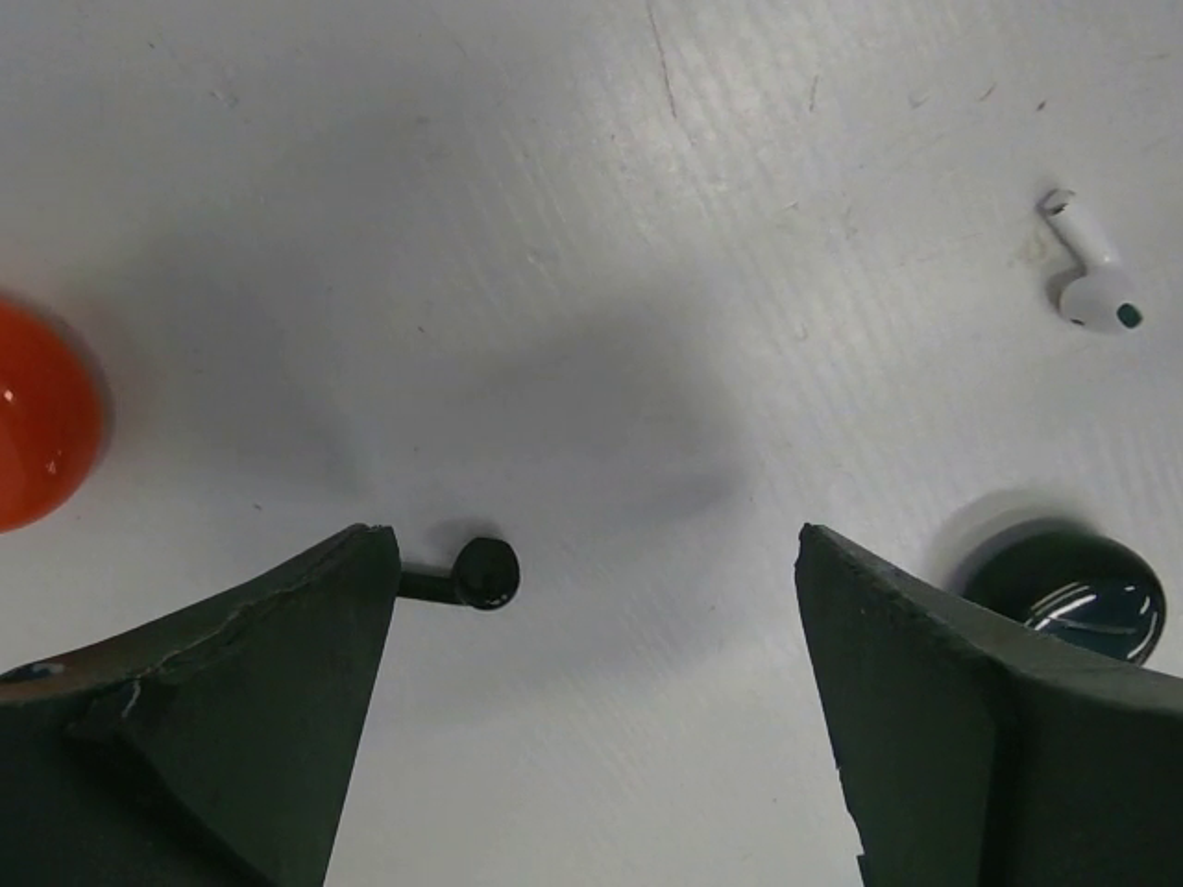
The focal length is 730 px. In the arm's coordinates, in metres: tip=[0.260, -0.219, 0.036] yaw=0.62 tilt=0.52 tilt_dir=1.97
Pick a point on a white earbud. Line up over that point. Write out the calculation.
White earbud: pixel (1098, 300)
Where the gripper would land: (583, 498)
Error right in the image ≈ 0.108 m
Error up in the image ≈ 0.046 m
Image right, in the arm's axes = (cos(yaw), sin(yaw)) = (cos(0.62), sin(0.62)) = (0.814, 0.581)
Image up, in the arm's axes = (-sin(yaw), cos(yaw)) = (-0.581, 0.814)
Move = error right * image right + error up * image up = 0.108 * (0.814, 0.581) + 0.046 * (-0.581, 0.814) = (0.061, 0.100) m
New position = tip + move = (0.260, -0.219) + (0.061, 0.100) = (0.321, -0.119) m
Distance to move = sqrt(0.061^2 + 0.100^2) = 0.117 m
Lined up before moving (within 0.02 m)? 0.117 >= 0.02, so no
